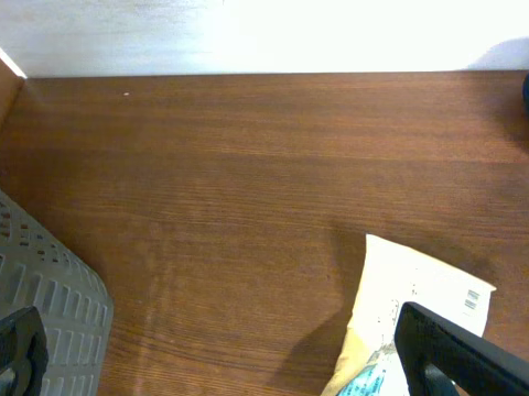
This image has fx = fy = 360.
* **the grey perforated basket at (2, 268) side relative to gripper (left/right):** Left.
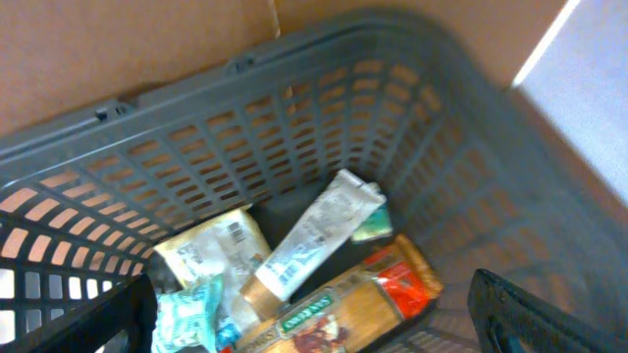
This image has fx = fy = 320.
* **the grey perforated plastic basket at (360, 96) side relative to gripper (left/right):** Right.
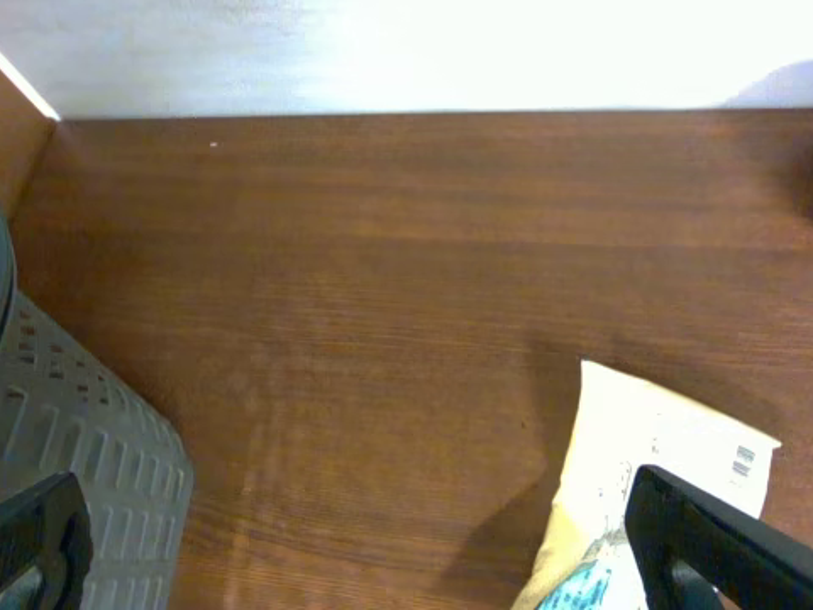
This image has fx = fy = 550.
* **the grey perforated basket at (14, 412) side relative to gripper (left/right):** Left.
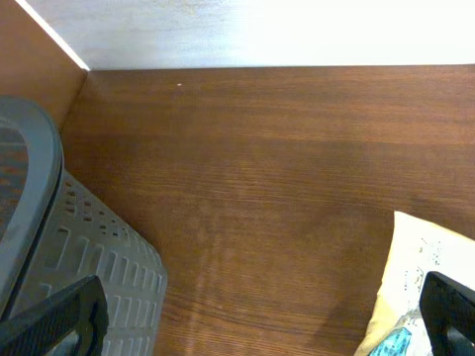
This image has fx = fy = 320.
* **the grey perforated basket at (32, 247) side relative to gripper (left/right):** Left.
